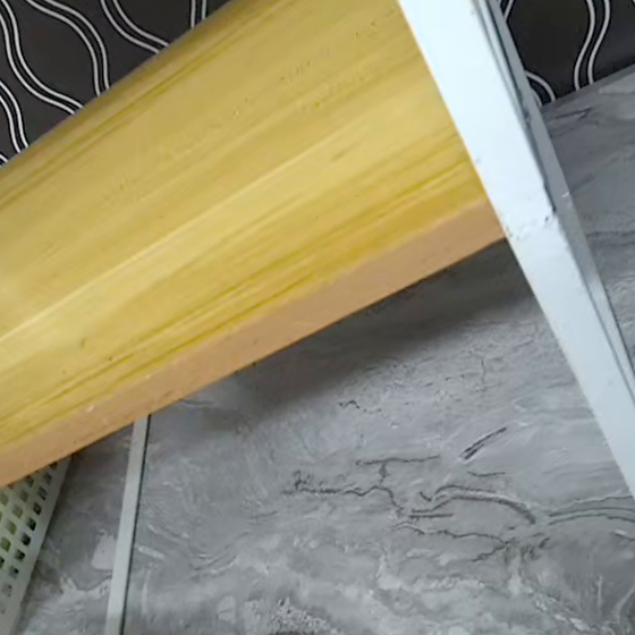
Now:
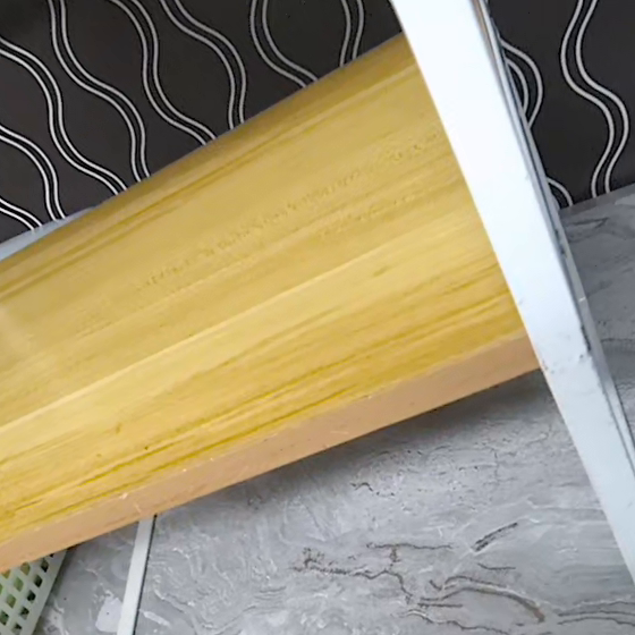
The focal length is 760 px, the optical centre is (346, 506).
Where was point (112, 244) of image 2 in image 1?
[72, 162]
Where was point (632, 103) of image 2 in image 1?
out of view
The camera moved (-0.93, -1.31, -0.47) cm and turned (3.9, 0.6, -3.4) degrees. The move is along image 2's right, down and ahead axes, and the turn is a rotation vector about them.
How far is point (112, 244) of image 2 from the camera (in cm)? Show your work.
Match in image 1: (72, 162)
Lens distortion: small, but non-square pixels can throw off triangulation
Estimated depth ~ 33.4 cm
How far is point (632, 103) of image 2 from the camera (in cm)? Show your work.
Match in image 1: out of view, so can't triangulate
Estimated depth ~ 45.1 cm
